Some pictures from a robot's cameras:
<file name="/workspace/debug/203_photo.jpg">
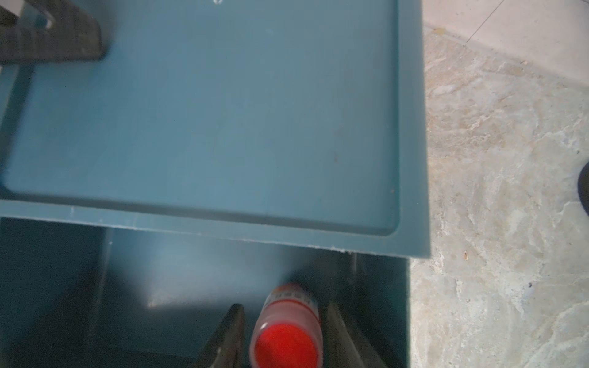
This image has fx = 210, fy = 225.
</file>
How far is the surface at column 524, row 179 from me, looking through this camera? about 297 mm
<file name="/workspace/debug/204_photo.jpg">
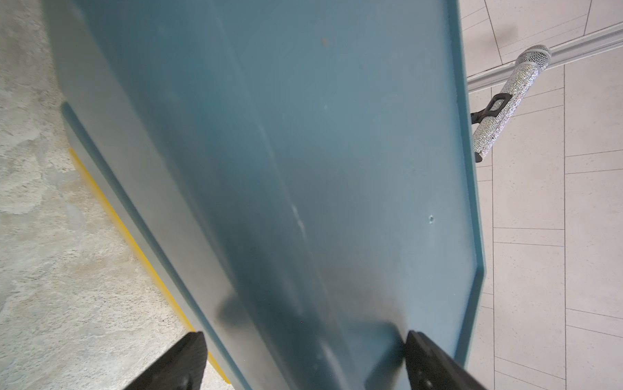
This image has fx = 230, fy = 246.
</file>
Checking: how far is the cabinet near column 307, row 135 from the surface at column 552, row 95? about 920 mm
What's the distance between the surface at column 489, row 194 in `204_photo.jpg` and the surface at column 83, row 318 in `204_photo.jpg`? about 964 mm
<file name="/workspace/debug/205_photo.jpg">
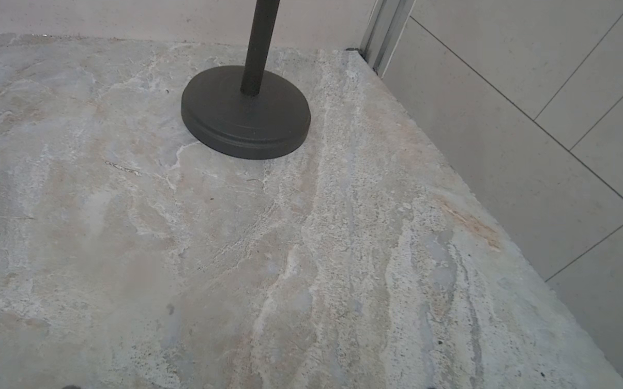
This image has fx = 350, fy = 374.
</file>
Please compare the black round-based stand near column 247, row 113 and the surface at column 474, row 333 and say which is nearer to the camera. the surface at column 474, row 333
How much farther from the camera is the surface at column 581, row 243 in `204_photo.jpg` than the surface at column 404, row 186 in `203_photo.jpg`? 537 mm
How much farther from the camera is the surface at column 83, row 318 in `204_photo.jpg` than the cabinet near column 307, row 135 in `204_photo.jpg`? about 120 mm
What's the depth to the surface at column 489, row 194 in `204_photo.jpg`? about 760 mm
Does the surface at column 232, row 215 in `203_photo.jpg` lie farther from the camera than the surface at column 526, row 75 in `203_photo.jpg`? no
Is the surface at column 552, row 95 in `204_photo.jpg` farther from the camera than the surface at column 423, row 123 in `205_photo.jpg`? yes
